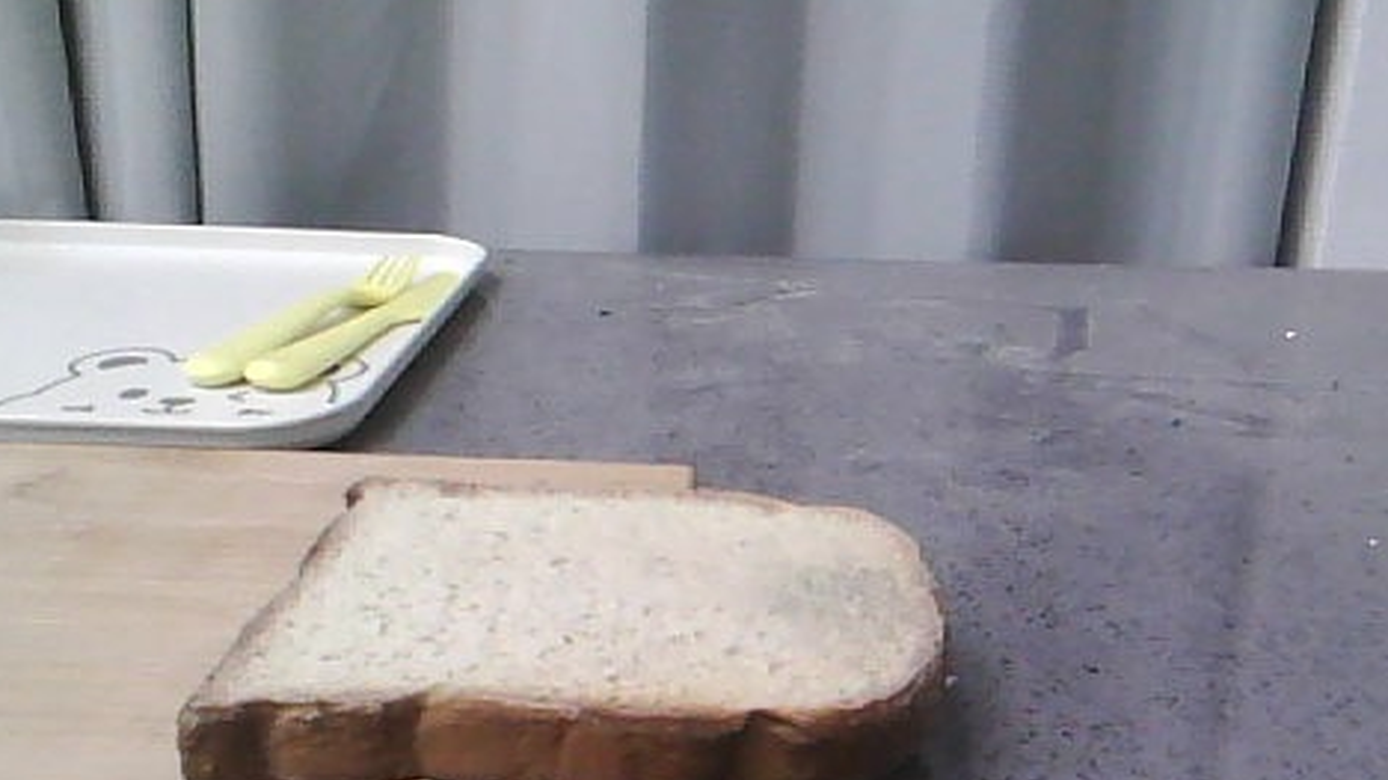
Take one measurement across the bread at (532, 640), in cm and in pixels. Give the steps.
Actual size ≈ 13.7 cm
Opposite edges: (239, 636), (945, 647)
Size in pixels = √((945 - 239)² + (647 - 636)²) = 706 px
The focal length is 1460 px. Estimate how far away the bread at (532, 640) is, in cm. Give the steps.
Distance from the camera = focal length · actual size / size in pixels = 1460 · 13.7 / 706 = 28.3 cm
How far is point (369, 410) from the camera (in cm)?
48.3
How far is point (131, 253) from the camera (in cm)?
67.6
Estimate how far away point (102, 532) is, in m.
0.37
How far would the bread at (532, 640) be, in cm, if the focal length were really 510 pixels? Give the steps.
Distance from the camera = focal length · actual size / size in pixels = 510 · 13.7 / 706 = 9.9 cm
